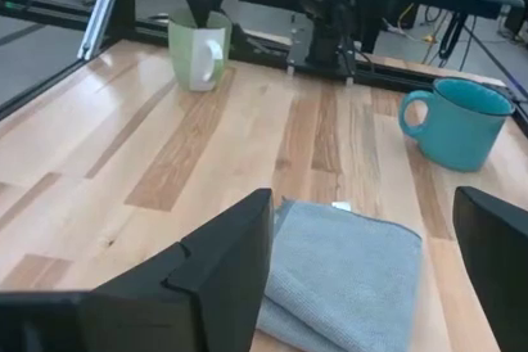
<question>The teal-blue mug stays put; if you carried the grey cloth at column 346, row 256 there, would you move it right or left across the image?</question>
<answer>right</answer>
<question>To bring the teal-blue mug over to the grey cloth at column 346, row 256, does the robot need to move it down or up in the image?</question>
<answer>down</answer>
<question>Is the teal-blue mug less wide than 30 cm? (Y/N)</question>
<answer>Y</answer>
